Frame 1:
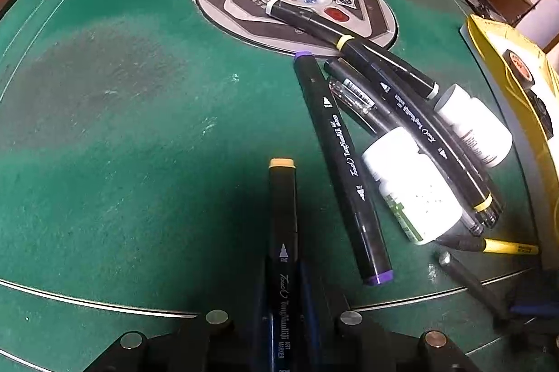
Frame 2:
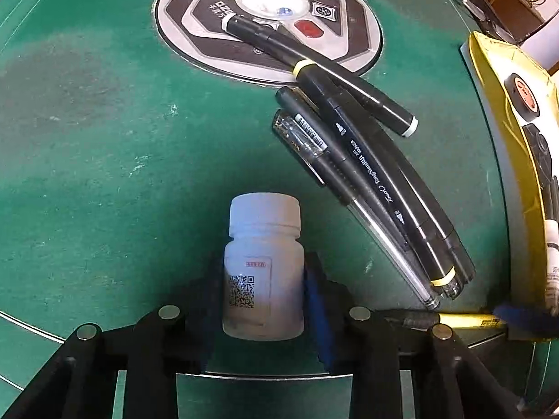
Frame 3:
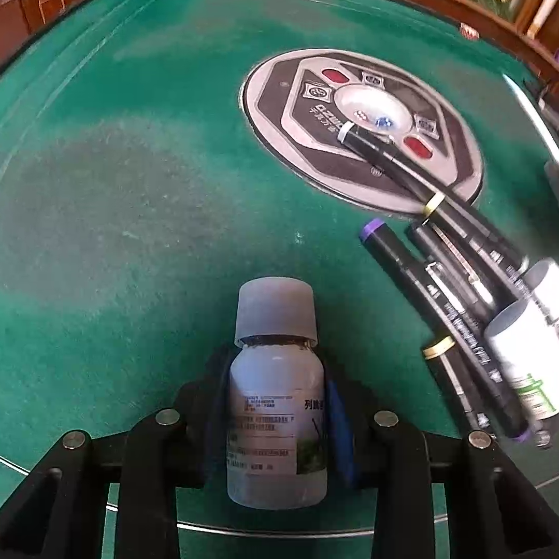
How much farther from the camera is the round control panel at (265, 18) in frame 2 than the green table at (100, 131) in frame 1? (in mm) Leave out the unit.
46

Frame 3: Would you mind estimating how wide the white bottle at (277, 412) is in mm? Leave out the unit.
30

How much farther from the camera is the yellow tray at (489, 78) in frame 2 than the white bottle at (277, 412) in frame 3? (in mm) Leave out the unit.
93

